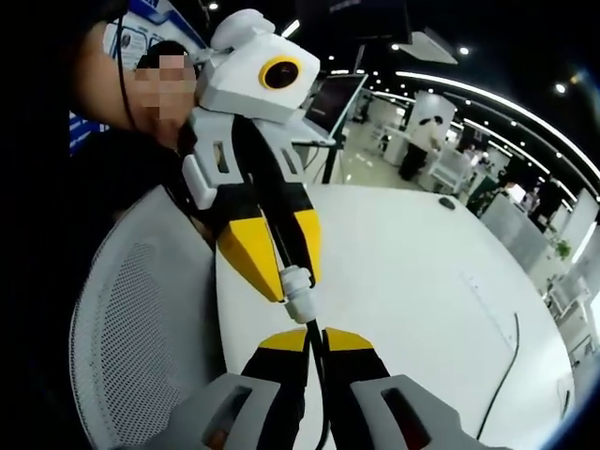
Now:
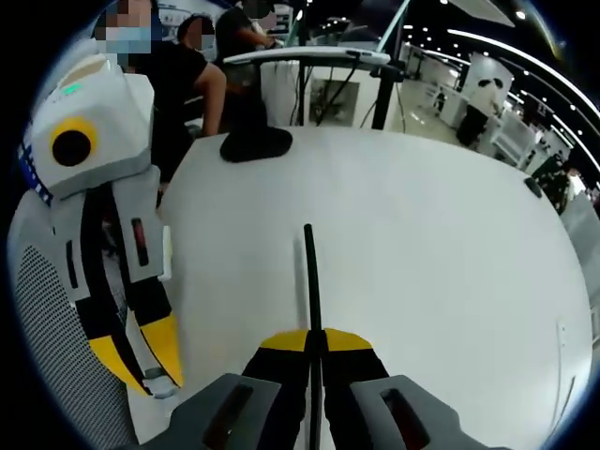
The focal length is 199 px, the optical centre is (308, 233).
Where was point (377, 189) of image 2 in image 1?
[327, 215]
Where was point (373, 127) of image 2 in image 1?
[323, 182]
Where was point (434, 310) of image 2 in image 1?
[357, 255]
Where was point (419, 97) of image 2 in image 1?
[365, 141]
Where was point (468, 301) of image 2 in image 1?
[375, 253]
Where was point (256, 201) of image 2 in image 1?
hidden
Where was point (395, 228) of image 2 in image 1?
[336, 229]
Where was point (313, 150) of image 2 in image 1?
hidden
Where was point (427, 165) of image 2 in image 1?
[354, 202]
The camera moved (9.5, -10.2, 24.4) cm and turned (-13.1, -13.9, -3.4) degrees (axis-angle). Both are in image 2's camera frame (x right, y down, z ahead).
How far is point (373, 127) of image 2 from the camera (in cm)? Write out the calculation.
In image 1: (323, 182)
Lens distortion: too large to triangulate
Depth by eye ≈ 45.4 cm
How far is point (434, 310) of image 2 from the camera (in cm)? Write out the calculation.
In image 1: (357, 255)
Lens distortion: too large to triangulate
Depth by eye ≈ 13.6 cm
